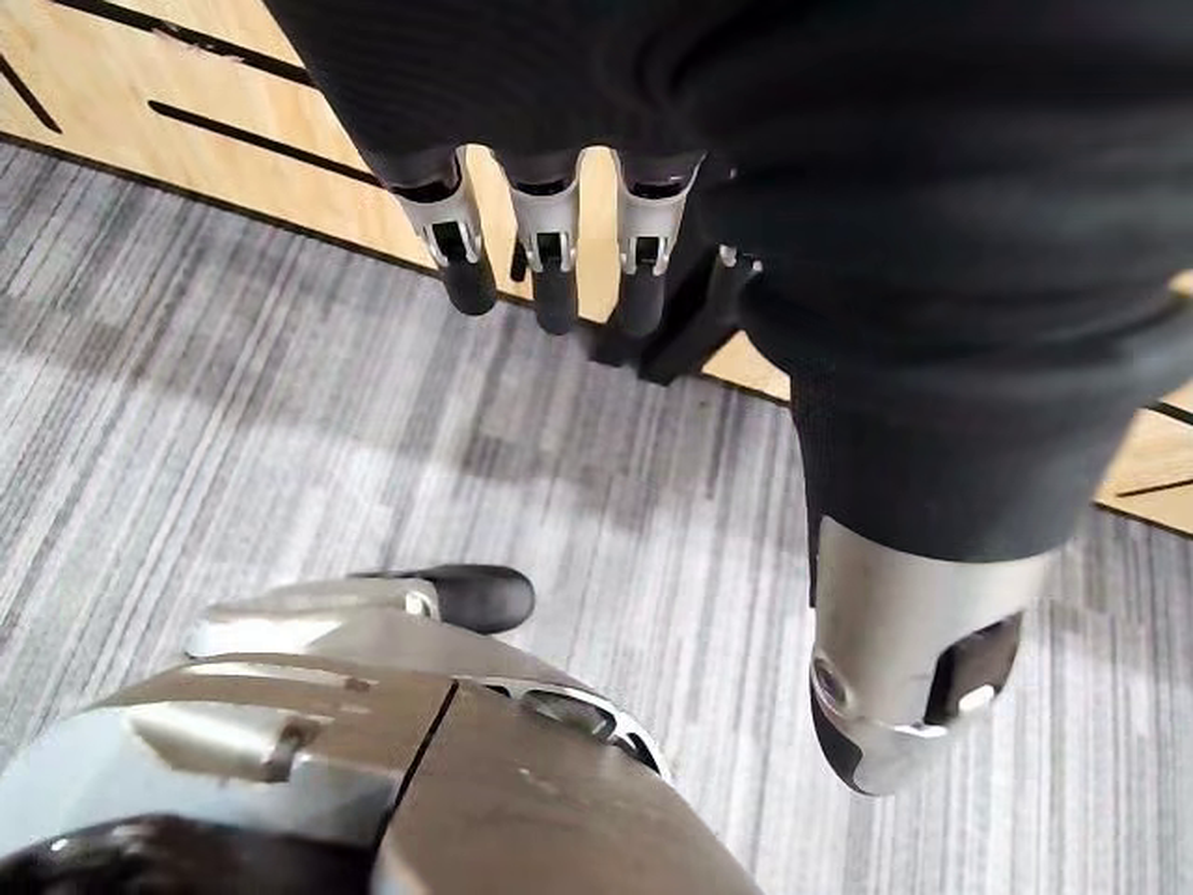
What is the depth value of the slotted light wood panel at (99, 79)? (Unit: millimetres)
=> 459 mm
